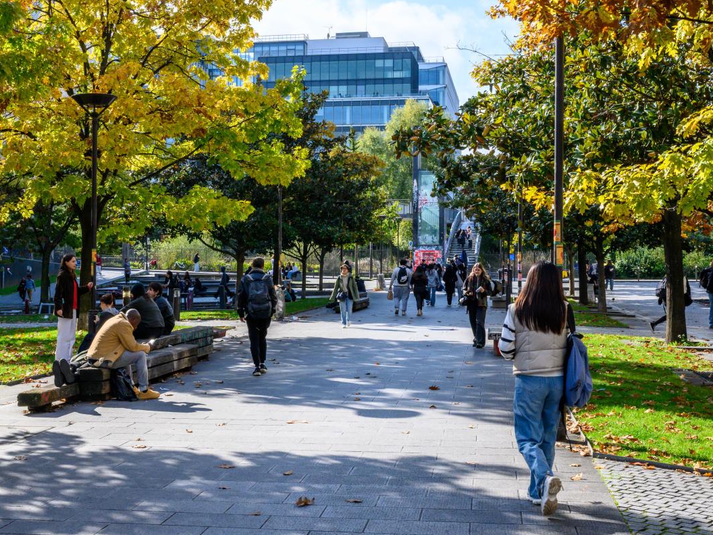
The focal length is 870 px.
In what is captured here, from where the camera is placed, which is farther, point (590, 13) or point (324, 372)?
point (324, 372)

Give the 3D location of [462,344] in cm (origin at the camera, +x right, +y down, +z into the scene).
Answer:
(224, 163, 1857)

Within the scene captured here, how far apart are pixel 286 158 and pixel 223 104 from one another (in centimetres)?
208

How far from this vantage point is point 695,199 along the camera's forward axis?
454 inches

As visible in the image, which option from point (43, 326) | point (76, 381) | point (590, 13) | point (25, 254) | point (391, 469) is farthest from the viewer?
point (25, 254)

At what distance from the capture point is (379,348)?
58.1 ft

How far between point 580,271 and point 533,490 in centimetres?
2991

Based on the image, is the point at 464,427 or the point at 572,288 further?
the point at 572,288

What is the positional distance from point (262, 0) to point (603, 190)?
9.13m

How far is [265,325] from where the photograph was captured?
13.7 meters

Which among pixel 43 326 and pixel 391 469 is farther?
pixel 43 326

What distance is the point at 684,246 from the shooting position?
92.9ft

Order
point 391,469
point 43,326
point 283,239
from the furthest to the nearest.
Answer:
point 283,239 > point 43,326 > point 391,469

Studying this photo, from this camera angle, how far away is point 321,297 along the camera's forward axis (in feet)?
143

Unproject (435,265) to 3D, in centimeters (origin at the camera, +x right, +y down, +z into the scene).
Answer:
(385, -13, 4264)

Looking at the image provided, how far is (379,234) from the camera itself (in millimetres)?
47460

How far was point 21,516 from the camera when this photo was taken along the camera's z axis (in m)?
5.95

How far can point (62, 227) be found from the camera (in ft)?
123

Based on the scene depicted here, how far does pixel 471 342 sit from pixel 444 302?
19972 mm

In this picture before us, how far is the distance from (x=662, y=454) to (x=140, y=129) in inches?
496

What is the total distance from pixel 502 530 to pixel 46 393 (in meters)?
6.36

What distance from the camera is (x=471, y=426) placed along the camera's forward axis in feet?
30.8

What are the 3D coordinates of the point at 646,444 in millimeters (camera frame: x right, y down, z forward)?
(2712, 1659, 8391)
